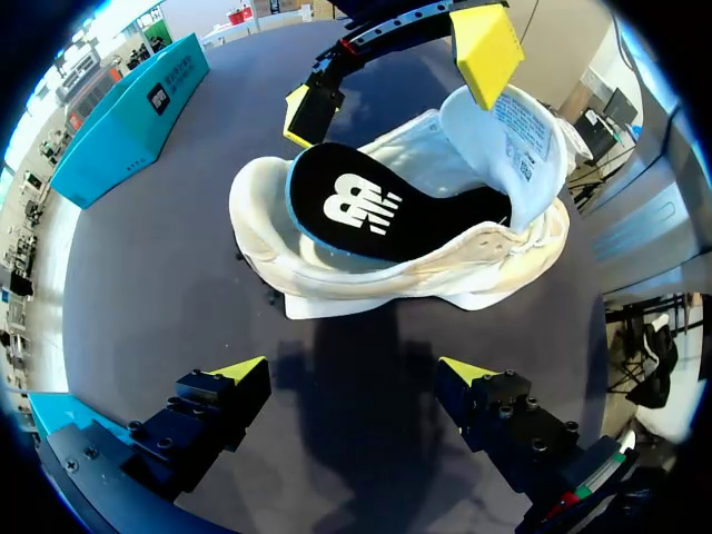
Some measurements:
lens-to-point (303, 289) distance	11.9 cm
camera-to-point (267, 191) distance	9.6 cm
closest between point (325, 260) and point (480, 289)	Point (325, 260)
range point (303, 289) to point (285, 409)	12.2 cm
